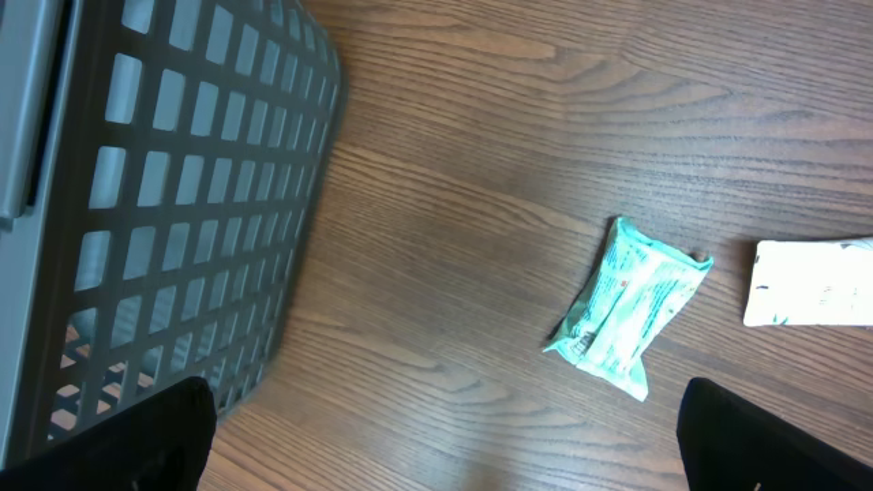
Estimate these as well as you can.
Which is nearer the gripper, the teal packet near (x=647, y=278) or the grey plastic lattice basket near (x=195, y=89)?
The grey plastic lattice basket
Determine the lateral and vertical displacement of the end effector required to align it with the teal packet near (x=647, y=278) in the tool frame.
161 mm to the right, then 99 mm down
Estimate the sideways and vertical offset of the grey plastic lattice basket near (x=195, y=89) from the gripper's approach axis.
114 mm to the left, then 48 mm up
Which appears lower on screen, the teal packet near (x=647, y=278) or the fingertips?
The fingertips
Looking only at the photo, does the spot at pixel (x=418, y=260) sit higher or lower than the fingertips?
Higher
